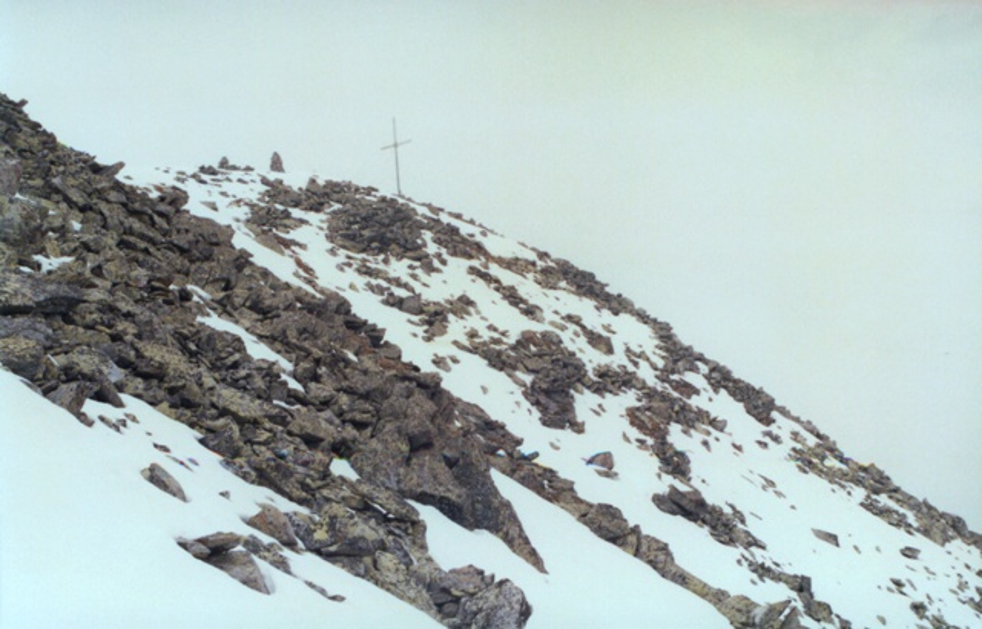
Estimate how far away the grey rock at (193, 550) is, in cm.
565.6
